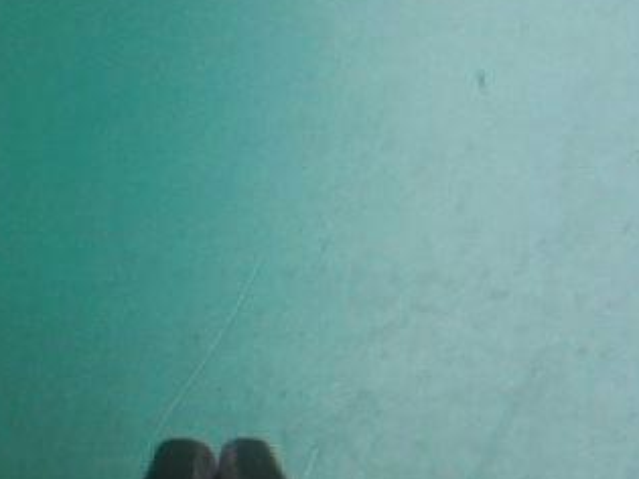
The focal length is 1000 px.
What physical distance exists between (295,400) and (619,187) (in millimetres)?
108

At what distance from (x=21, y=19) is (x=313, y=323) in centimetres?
15.0

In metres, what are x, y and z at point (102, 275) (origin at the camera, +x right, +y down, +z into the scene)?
(-0.067, 0.011, 0.304)

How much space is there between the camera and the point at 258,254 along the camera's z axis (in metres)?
0.30

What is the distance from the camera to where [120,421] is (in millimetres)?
288

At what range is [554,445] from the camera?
10.69 inches

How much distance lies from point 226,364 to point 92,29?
0.413 ft

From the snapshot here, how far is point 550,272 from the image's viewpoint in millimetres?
286

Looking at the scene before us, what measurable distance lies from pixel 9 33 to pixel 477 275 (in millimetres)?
178

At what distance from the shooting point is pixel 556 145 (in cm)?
29.8

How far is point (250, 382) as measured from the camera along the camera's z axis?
0.29m

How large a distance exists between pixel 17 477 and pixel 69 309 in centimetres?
5.2

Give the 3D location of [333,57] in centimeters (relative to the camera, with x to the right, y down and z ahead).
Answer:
(0.4, -5.7, 31.7)

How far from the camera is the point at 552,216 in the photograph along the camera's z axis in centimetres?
29.2

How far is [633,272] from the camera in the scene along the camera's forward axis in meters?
0.28

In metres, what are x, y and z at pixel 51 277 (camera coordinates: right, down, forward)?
(-0.083, 0.012, 0.306)

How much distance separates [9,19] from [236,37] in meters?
0.08

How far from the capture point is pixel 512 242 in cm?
29.1
